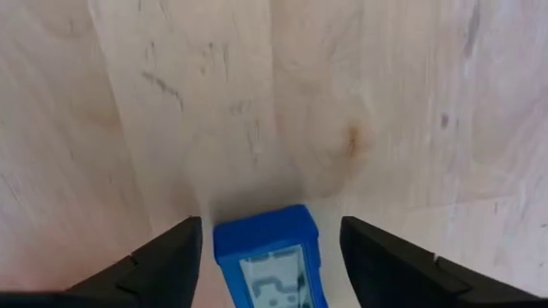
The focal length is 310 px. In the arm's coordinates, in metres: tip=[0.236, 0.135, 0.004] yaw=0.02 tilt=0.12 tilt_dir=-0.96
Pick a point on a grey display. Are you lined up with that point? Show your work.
Grey display: pixel (274, 280)
Going straight down, the gripper lands at: (270, 228)
Error right in the image ≈ 0.002 m
Error up in the image ≈ -0.018 m
Image right, in the arm's axes = (cos(yaw), sin(yaw)) = (cos(0.02), sin(0.02)) = (1.000, 0.020)
Image up, in the arm's axes = (-sin(yaw), cos(yaw)) = (-0.020, 1.000)
Move = error right × image right + error up × image up = 0.002 × (1.000, 0.020) + (-0.018) × (-0.020, 1.000) = (0.002, -0.018) m
Target = tip + move = (0.236, 0.135) + (0.002, -0.018) = (0.238, 0.117) m
Length of the move = √(0.002² + (-0.018)²) = 0.018 m
Lined up (within 0.02 m)? 0.018 < 0.02, so yes
